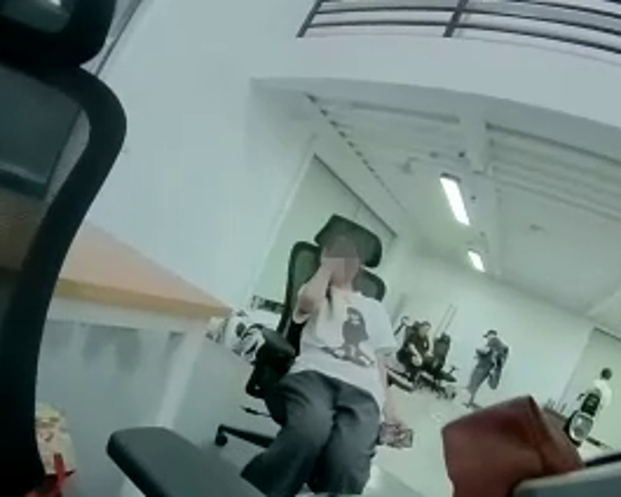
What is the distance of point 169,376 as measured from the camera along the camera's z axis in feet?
2.177

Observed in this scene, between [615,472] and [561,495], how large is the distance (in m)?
0.033

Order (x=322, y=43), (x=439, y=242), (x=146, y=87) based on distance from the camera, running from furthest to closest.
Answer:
(x=439, y=242) > (x=322, y=43) > (x=146, y=87)

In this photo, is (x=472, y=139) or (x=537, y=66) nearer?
(x=537, y=66)

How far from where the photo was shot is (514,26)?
229.2 cm

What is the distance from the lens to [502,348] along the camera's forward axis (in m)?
5.141

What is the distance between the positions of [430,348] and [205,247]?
4.007 m

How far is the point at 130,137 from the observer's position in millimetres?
2643

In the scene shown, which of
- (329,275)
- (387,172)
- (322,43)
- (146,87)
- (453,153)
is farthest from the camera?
(387,172)

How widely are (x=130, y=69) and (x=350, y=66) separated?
1.662 meters

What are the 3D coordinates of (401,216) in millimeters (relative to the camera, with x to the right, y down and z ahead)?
(1631, -597, 6346)

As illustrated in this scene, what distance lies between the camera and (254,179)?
3.687m

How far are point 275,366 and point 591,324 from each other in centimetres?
574.5

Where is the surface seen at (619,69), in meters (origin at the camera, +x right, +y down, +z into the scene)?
(1.788, -1.172, 1.654)

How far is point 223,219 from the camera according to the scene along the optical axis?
3.533 meters

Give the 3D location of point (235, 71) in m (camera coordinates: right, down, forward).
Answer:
(-0.674, -1.611, 3.152)

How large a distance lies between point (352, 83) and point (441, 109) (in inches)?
28.45

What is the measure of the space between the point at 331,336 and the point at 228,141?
258.0cm

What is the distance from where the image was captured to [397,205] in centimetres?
608.7

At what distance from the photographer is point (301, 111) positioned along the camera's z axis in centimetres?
389.2

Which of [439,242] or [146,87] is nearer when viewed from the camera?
[146,87]

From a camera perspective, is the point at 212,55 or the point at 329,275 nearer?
the point at 329,275

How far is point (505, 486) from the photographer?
17.0cm
